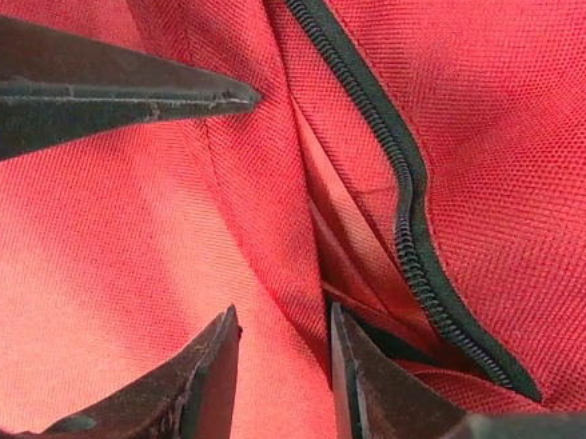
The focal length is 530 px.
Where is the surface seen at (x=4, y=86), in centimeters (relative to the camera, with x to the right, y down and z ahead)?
(-5.5, -2.5, 10.2)

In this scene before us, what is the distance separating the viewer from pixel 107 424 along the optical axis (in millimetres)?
72

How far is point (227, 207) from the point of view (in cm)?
15.9

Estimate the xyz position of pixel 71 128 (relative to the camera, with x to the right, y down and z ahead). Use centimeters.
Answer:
(-4.8, -2.0, 11.5)

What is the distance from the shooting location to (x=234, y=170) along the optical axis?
0.155 meters

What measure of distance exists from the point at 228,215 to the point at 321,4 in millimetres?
65

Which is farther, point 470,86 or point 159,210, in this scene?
point 159,210

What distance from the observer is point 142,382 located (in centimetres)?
9.4

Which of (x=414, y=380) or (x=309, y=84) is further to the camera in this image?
(x=309, y=84)

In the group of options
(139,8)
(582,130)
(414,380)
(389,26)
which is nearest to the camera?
(414,380)

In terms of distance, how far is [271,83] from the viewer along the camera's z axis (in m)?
0.151

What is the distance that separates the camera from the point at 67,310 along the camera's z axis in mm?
183

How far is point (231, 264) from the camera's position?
16.3cm

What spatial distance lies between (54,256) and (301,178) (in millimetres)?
93

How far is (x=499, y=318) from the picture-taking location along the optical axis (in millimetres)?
126

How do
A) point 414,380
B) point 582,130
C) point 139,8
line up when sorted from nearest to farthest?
point 414,380 < point 582,130 < point 139,8

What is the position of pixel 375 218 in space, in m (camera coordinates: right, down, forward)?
(0.023, 0.000, 0.148)

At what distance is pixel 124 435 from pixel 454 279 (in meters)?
0.093

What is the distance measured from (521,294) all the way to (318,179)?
63 mm

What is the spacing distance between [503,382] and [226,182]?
9.3 cm

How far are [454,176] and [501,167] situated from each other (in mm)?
12

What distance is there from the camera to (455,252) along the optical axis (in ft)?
0.430

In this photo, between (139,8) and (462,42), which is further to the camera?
(139,8)
